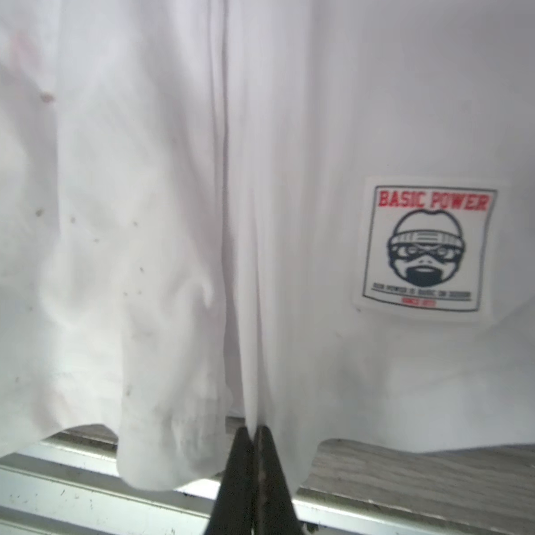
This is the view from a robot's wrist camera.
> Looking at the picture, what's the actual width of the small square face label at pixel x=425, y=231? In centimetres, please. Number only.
3.9
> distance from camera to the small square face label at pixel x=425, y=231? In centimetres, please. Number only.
9.5
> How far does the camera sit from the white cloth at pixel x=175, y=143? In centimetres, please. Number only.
8.6
